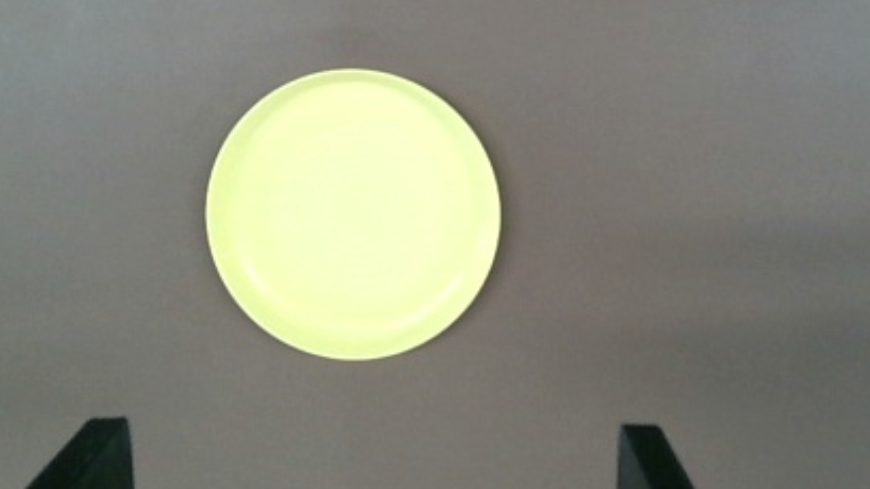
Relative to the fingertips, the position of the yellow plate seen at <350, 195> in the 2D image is higher.
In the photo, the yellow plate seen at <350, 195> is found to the left of the gripper.
